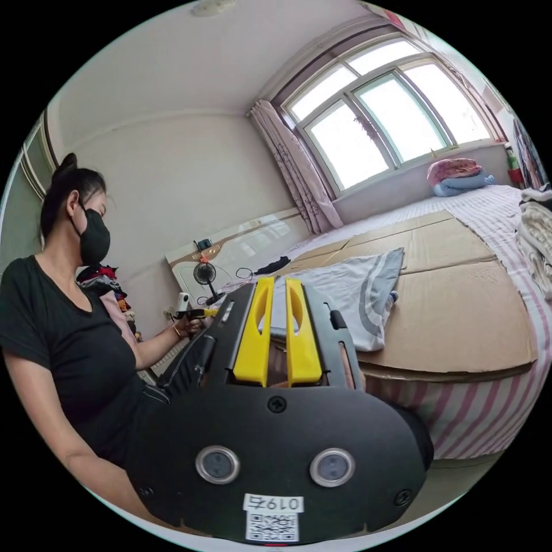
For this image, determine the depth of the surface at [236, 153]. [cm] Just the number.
205
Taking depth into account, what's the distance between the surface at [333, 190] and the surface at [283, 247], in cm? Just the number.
136
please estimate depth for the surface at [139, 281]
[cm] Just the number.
128
